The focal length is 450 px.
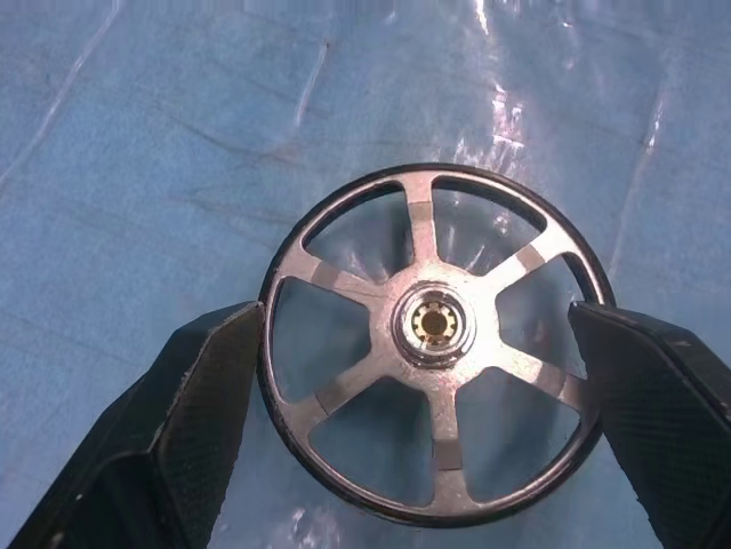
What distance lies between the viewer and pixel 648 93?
0.445 feet

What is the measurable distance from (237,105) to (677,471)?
5.48 inches

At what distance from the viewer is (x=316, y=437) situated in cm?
11.7

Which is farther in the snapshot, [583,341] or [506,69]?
[506,69]

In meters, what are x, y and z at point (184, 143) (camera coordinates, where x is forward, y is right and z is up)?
(0.135, -0.056, 0.041)

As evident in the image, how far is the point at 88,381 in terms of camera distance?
0.403ft

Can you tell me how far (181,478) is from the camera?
2.46 inches

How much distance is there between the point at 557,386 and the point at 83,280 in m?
0.129

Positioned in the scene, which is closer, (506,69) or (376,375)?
(376,375)

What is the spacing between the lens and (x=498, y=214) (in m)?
0.134

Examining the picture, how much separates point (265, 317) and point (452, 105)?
0.281 feet

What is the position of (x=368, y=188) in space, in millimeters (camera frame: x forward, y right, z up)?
(111, 0, 22)

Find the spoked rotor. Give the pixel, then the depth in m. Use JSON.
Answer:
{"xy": [433, 344], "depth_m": 0.096}

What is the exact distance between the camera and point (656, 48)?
138mm

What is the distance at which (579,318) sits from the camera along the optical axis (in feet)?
0.303

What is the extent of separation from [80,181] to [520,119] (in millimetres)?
134

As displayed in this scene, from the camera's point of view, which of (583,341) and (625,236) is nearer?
(583,341)

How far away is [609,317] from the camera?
8.5 centimetres
